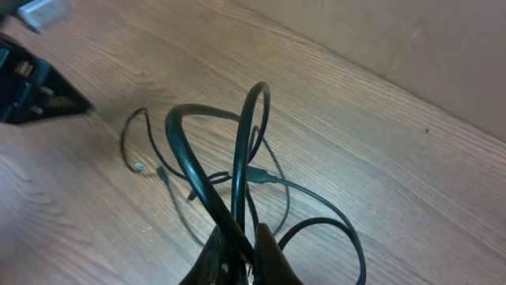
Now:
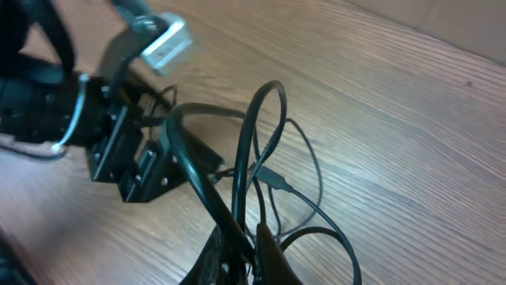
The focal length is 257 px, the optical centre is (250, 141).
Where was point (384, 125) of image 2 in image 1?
[351, 165]
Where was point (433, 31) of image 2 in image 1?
[396, 80]
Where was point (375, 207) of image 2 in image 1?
[340, 245]
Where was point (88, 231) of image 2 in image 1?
[34, 263]
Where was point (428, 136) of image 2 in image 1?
[391, 178]
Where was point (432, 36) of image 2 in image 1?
[395, 84]
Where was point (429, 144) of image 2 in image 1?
[391, 185]
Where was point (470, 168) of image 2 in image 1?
[427, 210]
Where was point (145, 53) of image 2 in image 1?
moved
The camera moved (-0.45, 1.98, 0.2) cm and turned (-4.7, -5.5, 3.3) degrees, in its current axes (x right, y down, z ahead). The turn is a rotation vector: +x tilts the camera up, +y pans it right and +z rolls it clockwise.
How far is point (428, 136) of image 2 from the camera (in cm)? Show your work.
Same point in image 1: (391, 178)
Lens distortion: small
With the camera's turn undone = (391, 178) rotated by (4.7, 5.5, -3.3) degrees = (425, 149)
Disparity in y = 149 - 136 = 13 px
Pixels from centre = 149 - 141 = 8 px
Depth = (focal length × move down - pixels from centre × move ahead) / disparity = (257 × 1.98 - 8 × 0.2) / 13 = (508.86 - 1.6) / 13 = 507.26 / 13 = 39.0 cm
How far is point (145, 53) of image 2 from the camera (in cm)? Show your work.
Same point in image 1: it moved, so can't triangulate
Depth ≈ 19.0 cm
